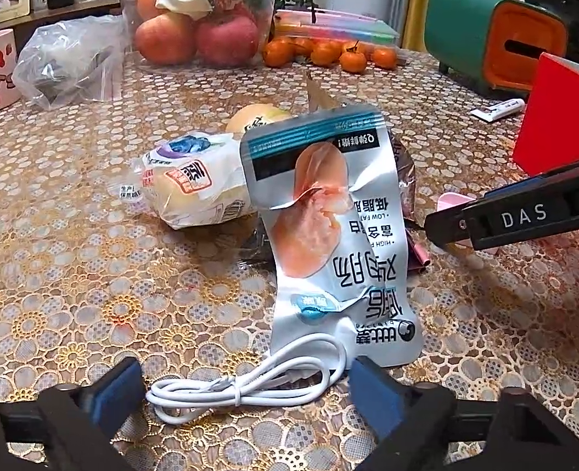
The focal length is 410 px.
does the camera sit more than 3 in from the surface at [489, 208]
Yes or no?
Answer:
Yes.
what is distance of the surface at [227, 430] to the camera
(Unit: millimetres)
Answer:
Roughly 142 mm from the viewpoint.
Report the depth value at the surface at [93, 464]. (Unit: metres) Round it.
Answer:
0.06 m.
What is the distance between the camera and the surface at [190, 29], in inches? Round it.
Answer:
The camera is 18 in from the surface at [190, 29].
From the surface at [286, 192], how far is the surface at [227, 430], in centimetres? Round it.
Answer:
Just about 10 cm.
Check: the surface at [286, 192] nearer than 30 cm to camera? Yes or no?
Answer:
Yes.
